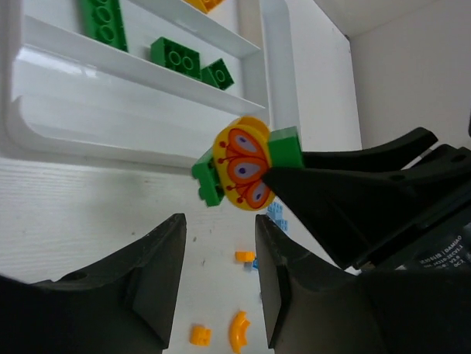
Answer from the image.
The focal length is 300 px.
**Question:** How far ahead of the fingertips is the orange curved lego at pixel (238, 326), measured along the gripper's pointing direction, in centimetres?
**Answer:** 1.0 cm

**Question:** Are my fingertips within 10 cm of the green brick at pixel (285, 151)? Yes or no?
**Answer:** yes

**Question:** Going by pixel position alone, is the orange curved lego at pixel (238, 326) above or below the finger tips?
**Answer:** below

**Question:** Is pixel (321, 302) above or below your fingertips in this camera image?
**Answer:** below

